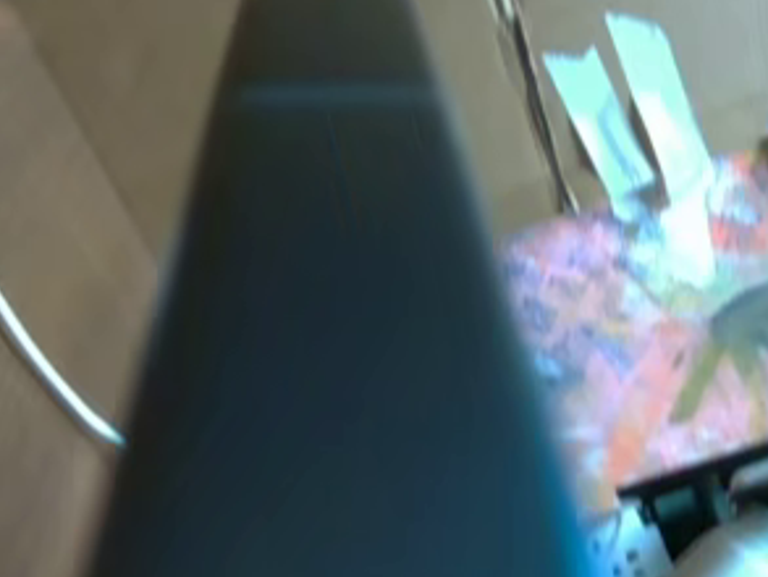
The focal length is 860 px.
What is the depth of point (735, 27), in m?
0.87
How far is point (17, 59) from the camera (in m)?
0.78
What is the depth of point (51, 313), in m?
0.65
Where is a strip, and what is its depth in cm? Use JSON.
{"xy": [577, 69], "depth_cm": 87.9}
